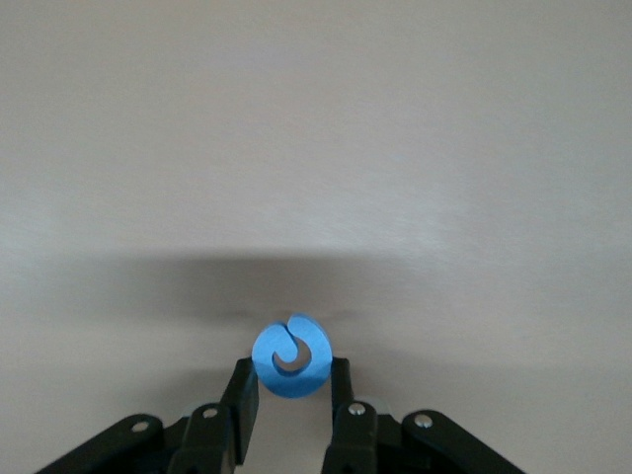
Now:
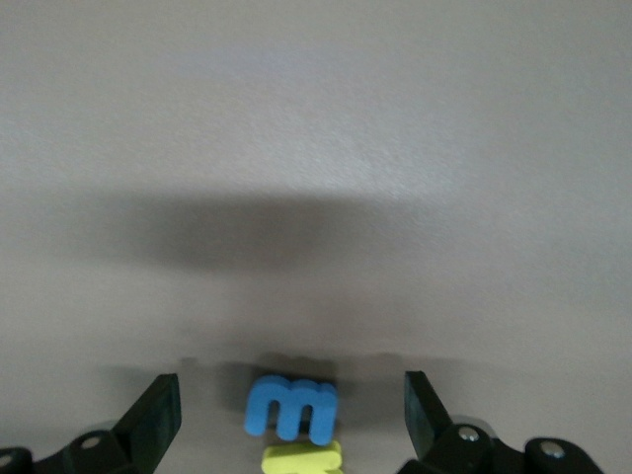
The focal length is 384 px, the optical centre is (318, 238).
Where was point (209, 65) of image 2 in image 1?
[379, 214]
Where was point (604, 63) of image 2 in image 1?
out of view
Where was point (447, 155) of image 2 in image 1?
[594, 273]
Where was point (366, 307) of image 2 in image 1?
[541, 419]
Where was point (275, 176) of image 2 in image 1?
[445, 305]
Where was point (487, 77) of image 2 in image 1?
[618, 203]
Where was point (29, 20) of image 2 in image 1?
[223, 191]
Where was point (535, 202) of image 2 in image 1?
out of view
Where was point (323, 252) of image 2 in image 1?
[495, 370]
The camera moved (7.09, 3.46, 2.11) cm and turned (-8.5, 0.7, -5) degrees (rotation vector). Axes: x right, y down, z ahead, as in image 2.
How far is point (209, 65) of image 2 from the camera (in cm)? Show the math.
Match in image 1: (379, 214)
Lens distortion: small
With the camera's turn undone = (379, 214) rotated by (8.5, -0.7, 5) degrees = (380, 161)
Disparity in x = 380 - 209 = 171 px
Pixels from centre = 380 - 318 = 62 px
Depth = (focal length × move right - pixels from centre × move ahead) / disparity = (384 × 7.09 - 62 × 2.11) / 171 = (2722.56 - 130.82) / 171 = 2591.74 / 171 = 15.2 cm
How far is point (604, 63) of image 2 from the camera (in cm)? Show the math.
Match in image 1: out of view, so can't triangulate
Estimated depth ≈ 15.1 cm
